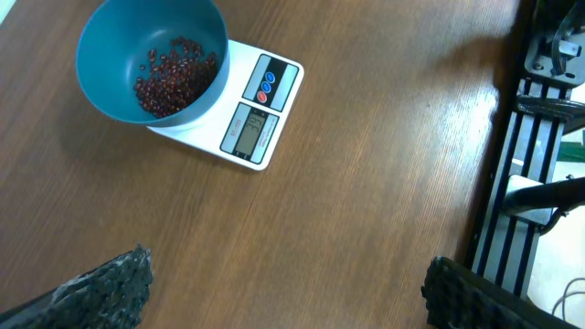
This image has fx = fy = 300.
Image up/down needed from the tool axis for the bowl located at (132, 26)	up
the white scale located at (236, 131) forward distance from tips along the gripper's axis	28.4 cm
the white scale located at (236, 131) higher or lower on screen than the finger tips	higher
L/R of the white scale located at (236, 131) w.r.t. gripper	left
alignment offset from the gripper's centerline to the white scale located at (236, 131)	7.2 cm left, 5.4 cm down
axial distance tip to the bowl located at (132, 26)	32.7 cm
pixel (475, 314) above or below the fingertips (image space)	below
